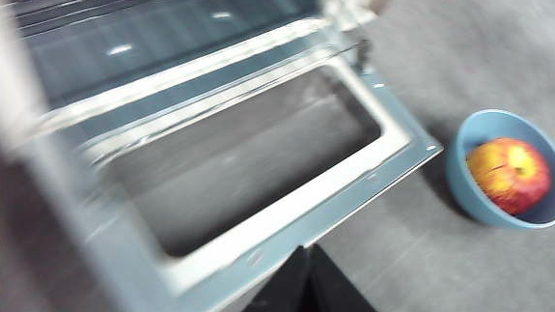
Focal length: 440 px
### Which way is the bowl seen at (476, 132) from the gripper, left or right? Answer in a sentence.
With respect to the fingers, the bowl seen at (476, 132) is located on the right.

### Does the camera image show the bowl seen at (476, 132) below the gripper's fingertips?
No.

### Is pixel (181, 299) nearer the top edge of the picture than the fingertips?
No.

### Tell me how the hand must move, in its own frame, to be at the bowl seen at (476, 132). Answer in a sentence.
Measured from the fingertips in the tool frame, the bowl seen at (476, 132) lies 16.8 cm right, 6.8 cm down and 31.9 cm forward.

